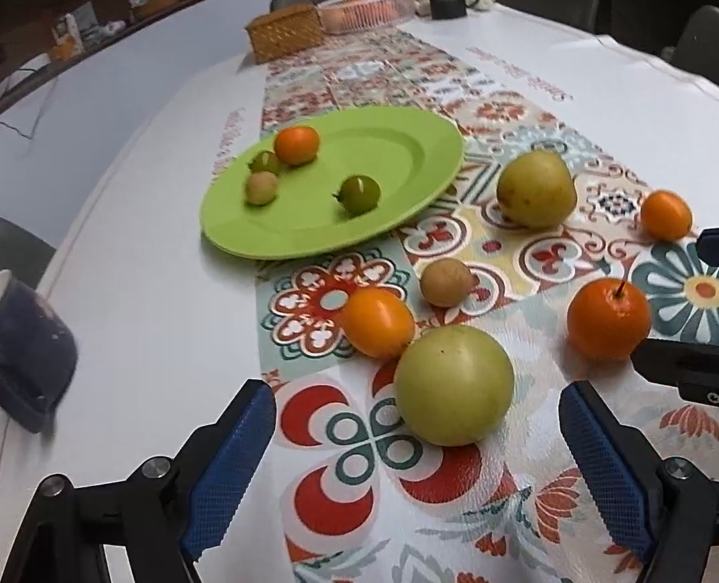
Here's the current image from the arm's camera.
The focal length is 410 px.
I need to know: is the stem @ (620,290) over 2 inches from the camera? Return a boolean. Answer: true
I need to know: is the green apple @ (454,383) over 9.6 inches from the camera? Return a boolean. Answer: false
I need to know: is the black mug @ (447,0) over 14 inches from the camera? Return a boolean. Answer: true
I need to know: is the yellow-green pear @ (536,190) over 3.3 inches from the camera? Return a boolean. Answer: true
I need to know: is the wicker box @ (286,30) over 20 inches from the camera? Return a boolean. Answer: true
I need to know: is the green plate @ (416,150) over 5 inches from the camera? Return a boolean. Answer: true
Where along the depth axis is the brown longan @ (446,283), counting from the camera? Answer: 7.9 inches
